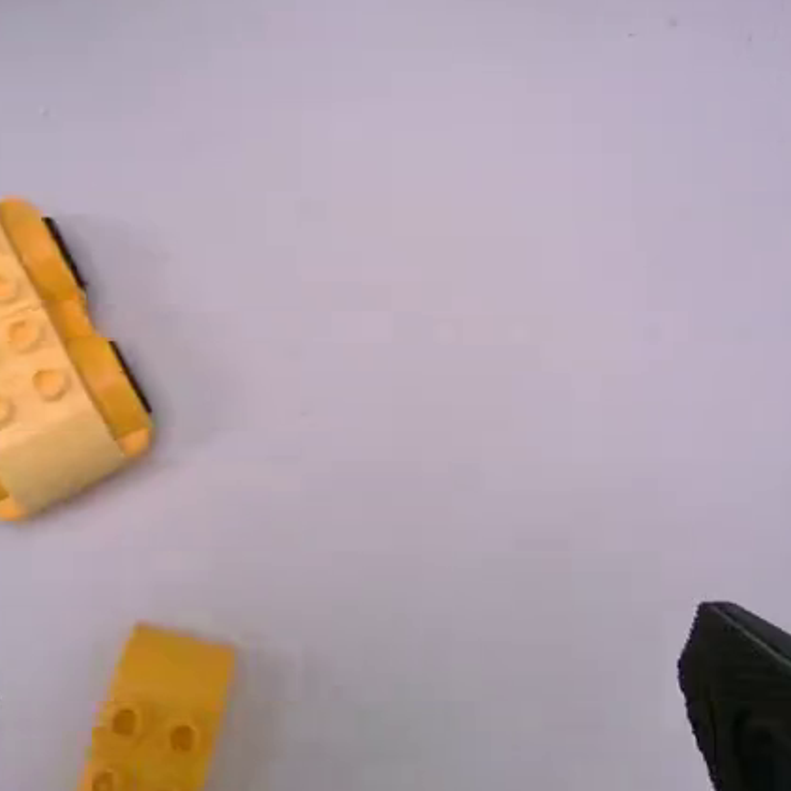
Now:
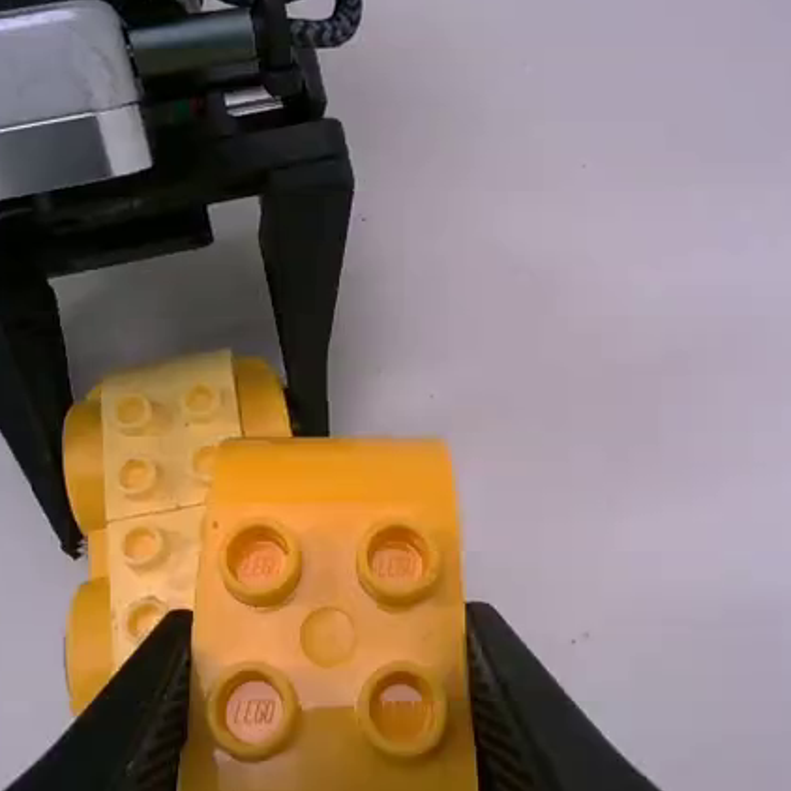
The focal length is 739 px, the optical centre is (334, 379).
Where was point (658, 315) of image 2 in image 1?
[337, 155]
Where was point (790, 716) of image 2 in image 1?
[456, 431]
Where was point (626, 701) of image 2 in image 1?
[351, 452]
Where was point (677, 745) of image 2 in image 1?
[388, 470]
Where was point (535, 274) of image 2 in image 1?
[233, 137]
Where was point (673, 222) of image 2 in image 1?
[339, 66]
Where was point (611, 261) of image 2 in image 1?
[294, 113]
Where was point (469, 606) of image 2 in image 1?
on the gripper
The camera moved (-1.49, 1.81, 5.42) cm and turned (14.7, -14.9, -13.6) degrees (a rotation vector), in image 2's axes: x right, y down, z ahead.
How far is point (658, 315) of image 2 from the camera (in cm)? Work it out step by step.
Same point in image 1: (337, 155)
Lens distortion: small
Without the rotation = (337, 155) rotated by (-14.7, 14.9, 13.6) degrees = (560, 375)
Parallax in x = 560 − 658 = -98 px
Pixels from centre = 560 − 334 = 226 px
Depth = (focal length × move right − pixels from centre × move ahead) ÷ parallax = (739 × (-1.49) − 226 × 5.42) ÷ (-98) = (-1101.11 − 1224.92) ÷ (-98) = -2326.03 ÷ (-98) = 23.7 cm
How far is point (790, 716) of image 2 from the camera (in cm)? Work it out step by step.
Same point in image 1: (456, 431)
Lens distortion: small
Without the rotation = (456, 431) rotated by (-14.7, 14.9, 13.6) degrees = (638, 699)
Parallax in x = 638 − 790 = -152 px
Pixels from centre = 638 − 334 = 304 px
Depth = (focal length × move right − pixels from centre × move ahead) ÷ parallax = (739 × (-1.49) − 304 × 5.42) ÷ (-152) = (-1101.11 − 1647.68) ÷ (-152) = -2748.79 ÷ (-152) = 18.1 cm
